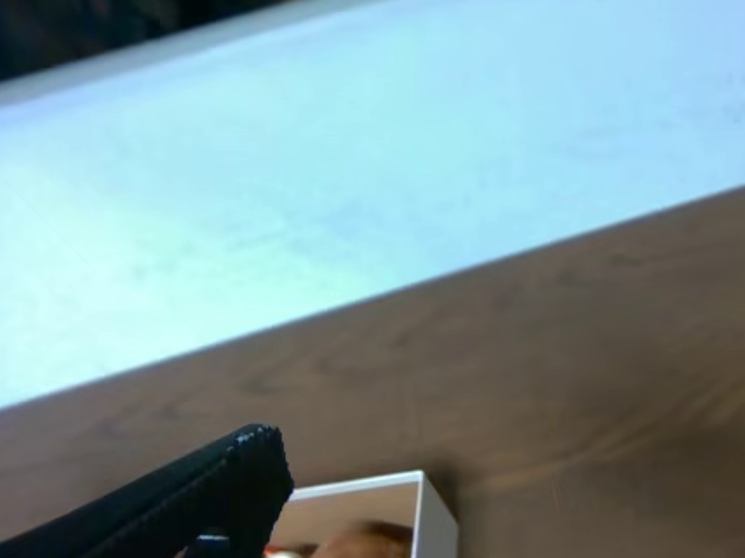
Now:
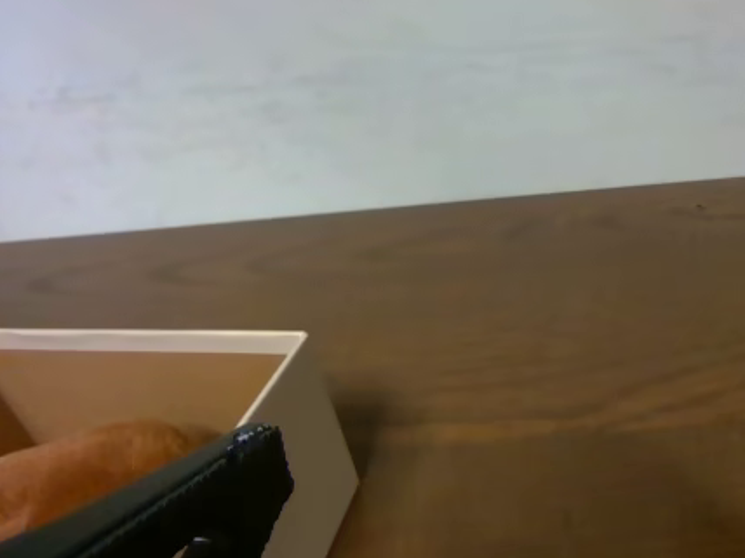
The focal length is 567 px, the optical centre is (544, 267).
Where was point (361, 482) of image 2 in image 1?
[459, 526]
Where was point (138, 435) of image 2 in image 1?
[351, 546]
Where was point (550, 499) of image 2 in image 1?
[568, 514]
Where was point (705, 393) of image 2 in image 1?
[647, 423]
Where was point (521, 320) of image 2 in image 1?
[523, 385]
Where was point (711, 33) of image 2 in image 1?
[616, 124]
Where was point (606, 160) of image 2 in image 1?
[556, 223]
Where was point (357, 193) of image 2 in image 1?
[374, 288]
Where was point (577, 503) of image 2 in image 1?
[583, 513]
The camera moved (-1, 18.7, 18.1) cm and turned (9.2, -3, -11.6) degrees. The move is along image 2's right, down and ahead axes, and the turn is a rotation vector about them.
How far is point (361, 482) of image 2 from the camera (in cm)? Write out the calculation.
In image 1: (459, 526)
Lens distortion: small
With the camera's turn undone = (459, 526) rotated by (-9.2, 3, 11.6) degrees = (419, 620)
Shift in y = 620 - 482 = 138 px
Pixels from centre = 620 - 267 = 353 px
Depth = (focal length * move down - pixels from centre * move ahead) / shift = (567 * 18.7 - 353 * 18.1) / 138 = (10602.9 - 6389.3) / 138 = 4213.6 / 138 = 30.5 cm
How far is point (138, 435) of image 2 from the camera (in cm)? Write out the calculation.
In image 1: (351, 546)
Lens distortion: small
With the camera's turn undone = (351, 546) rotated by (-9.2, 3, 11.6) degrees = (302, 615)
Shift in y = 615 - 435 = 180 px
Pixels from centre = 615 - 267 = 348 px
Depth = (focal length * move down - pixels from centre * move ahead) / shift = (567 * 18.7 - 348 * 18.1) / 180 = (10602.9 - 6298.8) / 180 = 4304.1 / 180 = 23.9 cm
